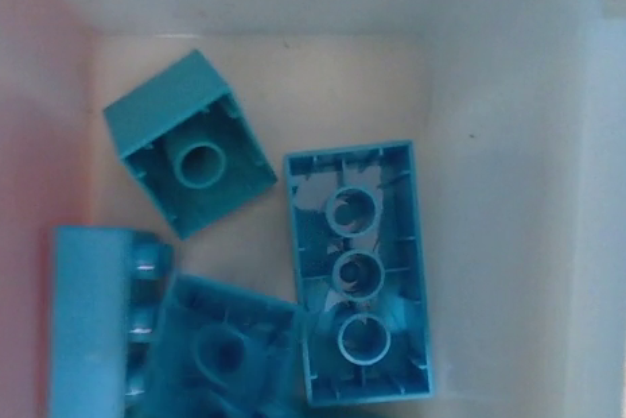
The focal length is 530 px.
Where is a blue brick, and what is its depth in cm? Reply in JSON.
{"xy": [183, 138], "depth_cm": 13.1}
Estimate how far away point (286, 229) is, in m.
0.16
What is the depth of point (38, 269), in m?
0.12
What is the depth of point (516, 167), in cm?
9.4
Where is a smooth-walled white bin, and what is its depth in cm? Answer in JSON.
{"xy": [504, 58], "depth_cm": 9.9}
